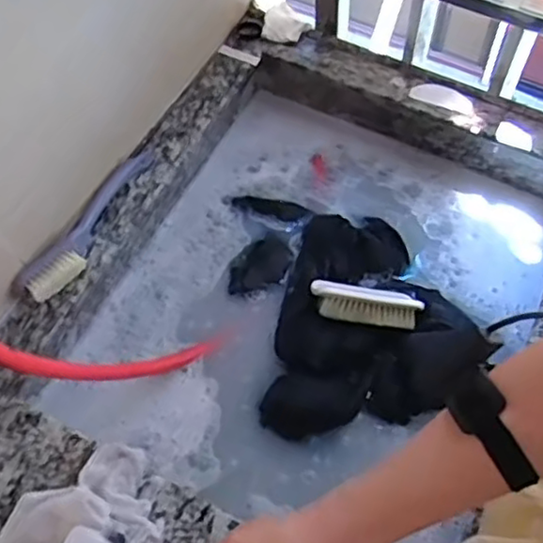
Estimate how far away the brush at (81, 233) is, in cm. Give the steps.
Edge pixels: (154, 153), (21, 295)
Physical size across the line of sight ≈ 22.7 cm
Apparent size = sqrt((154 - 21)^2 + (295 - 153)^2) = 195 px
Focal length ≈ 670 px
Depth = focal length * physical size / apparent size = 670 * 22.7 / 195 = 78.0 cm
